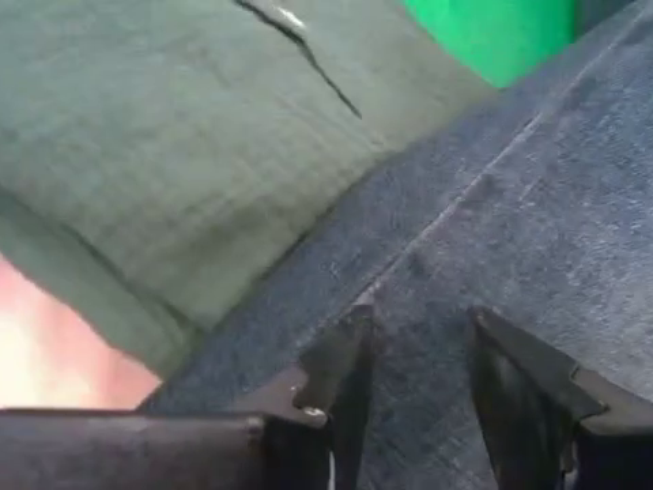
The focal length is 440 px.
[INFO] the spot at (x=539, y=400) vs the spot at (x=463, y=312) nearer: spot at (x=539, y=400)
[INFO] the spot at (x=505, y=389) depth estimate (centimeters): 7
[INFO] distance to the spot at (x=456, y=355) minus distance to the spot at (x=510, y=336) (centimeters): 3
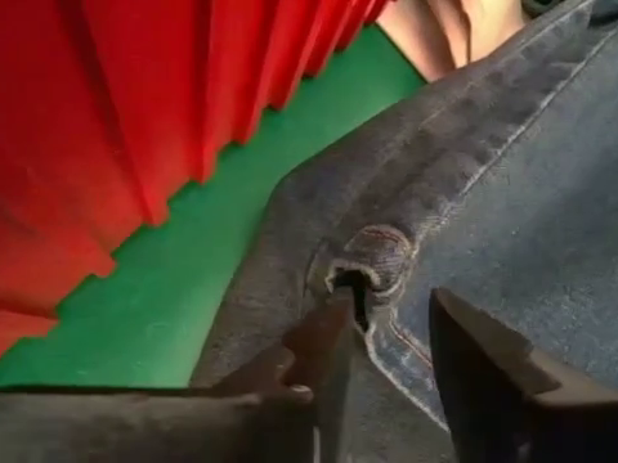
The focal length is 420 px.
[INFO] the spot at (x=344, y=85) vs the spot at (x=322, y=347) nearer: spot at (x=322, y=347)
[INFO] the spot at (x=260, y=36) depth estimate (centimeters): 16
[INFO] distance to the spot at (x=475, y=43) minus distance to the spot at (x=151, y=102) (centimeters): 13
